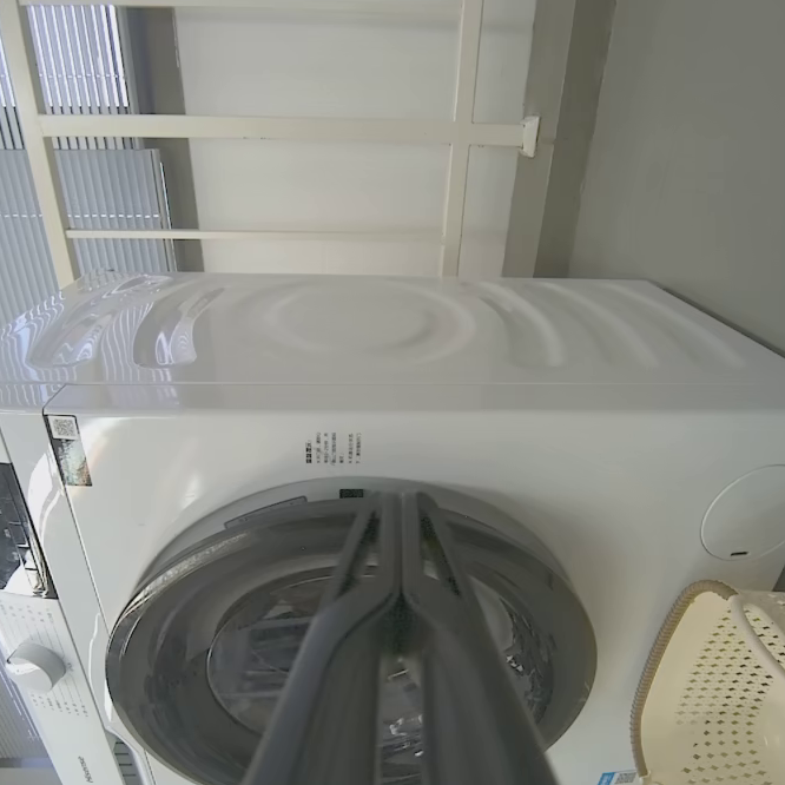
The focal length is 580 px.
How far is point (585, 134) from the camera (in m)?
1.049
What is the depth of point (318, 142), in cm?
113.0
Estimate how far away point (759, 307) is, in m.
0.632
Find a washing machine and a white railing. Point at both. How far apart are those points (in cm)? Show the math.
Washing machine: pixel (160, 435), depth ≈ 44.5 cm
White railing: pixel (454, 132), depth ≈ 109.7 cm
Gap across the image ≈ 63.6 cm
Depth gap = 109.7 − 44.5 = 65.2 cm
Total distance = √(gap across the image² + depth gap²) = √(63.6² + 65.2²) = 91.1 cm
